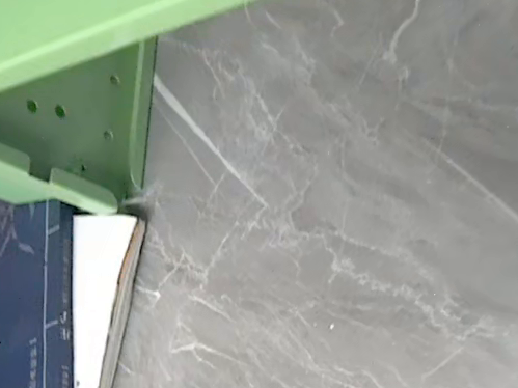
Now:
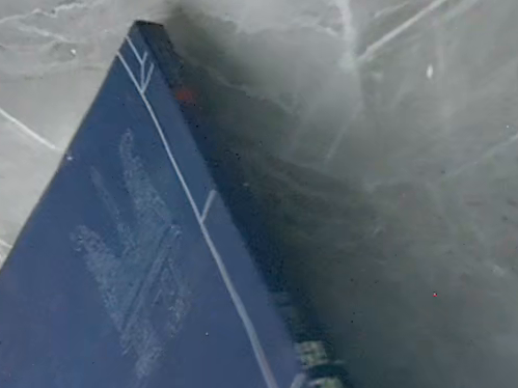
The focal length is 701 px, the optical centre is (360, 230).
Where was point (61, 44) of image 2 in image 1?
out of view
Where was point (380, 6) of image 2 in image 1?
out of view
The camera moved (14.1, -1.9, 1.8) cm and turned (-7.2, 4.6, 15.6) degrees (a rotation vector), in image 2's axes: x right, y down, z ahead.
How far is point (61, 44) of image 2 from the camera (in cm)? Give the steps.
Same point in image 1: out of view, so can't triangulate
Estimated depth ≈ 23.5 cm
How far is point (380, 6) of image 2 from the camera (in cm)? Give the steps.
Same point in image 1: out of view, so can't triangulate
Estimated depth ≈ 18.4 cm
